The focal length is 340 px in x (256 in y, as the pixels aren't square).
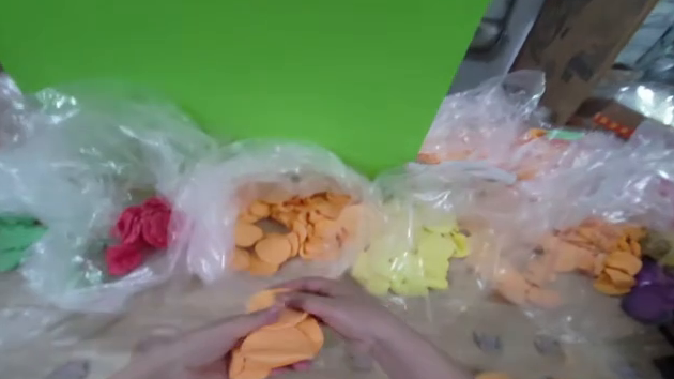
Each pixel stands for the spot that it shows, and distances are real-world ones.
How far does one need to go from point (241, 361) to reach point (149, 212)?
1.147ft

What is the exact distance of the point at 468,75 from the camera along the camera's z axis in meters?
1.303

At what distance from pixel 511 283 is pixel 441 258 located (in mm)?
116

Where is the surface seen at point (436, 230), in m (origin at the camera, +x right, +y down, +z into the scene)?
(0.177, 0.097, 0.596)

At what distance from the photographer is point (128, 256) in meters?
0.469

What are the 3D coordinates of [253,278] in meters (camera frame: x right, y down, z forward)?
(-0.120, 0.167, 0.453)

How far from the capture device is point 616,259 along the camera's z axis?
58.9 cm

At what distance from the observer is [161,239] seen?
500 millimetres

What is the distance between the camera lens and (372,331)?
267 mm

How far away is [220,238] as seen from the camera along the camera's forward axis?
0.429 meters

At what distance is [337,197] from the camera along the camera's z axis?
63.5 centimetres

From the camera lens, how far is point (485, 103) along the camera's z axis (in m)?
0.763

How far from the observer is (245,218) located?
1.891 feet

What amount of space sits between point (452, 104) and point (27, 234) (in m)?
0.805

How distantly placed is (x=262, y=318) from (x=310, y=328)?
0.154 ft

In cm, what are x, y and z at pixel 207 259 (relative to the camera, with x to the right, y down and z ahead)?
(-17.2, 12.3, 42.7)
